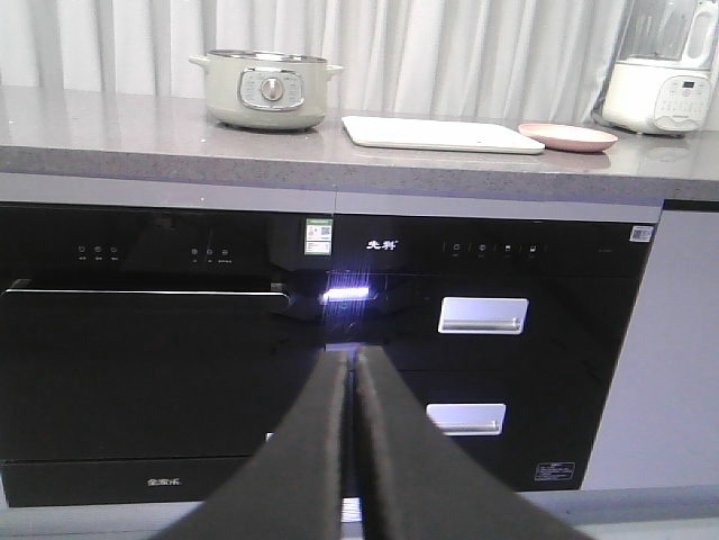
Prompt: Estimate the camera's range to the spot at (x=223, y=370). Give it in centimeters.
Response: 100.8 centimetres

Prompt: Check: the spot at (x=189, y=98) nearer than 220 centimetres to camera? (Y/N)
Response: Y

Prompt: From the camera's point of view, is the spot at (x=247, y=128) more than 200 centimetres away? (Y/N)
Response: N

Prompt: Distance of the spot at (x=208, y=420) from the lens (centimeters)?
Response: 104.5 centimetres

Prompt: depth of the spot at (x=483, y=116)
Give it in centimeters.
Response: 153.8 centimetres

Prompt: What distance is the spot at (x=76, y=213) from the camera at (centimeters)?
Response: 87.3 centimetres

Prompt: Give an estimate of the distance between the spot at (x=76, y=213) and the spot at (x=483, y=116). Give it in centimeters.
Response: 108.6 centimetres

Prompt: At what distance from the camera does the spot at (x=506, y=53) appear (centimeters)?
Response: 147.6 centimetres

